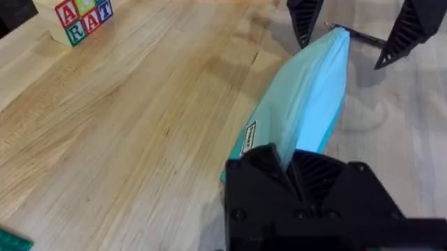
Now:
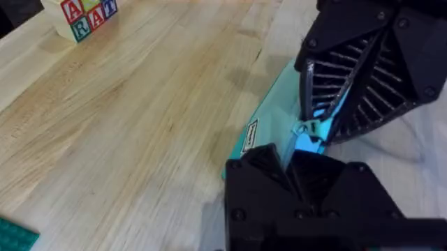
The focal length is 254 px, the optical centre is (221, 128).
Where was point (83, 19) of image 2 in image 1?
[78, 23]
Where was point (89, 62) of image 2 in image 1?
[84, 66]
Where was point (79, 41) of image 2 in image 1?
[74, 45]
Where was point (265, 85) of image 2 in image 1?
[262, 88]
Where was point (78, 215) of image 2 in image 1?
[73, 223]
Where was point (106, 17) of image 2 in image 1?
[101, 21]
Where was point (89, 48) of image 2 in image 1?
[84, 52]
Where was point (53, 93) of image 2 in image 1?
[47, 98]
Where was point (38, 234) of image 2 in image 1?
[31, 243]
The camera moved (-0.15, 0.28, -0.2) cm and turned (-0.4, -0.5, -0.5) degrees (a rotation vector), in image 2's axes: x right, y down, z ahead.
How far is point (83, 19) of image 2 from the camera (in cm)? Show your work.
Match in image 1: (78, 23)
Lens distortion: small
With the camera's turn undone = (78, 23) rotated by (0.4, 0.5, 0.5) degrees = (81, 20)
Disparity in x = 81 - 83 = -2 px, too small to triangulate
Depth ≈ 33.6 cm
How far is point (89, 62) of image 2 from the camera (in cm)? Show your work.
Match in image 1: (84, 66)
Lens distortion: small
With the camera's turn undone = (84, 66) rotated by (0.4, 0.5, 0.5) degrees = (87, 63)
Disparity in x = 87 - 89 = -2 px, too small to triangulate
Depth ≈ 32.9 cm
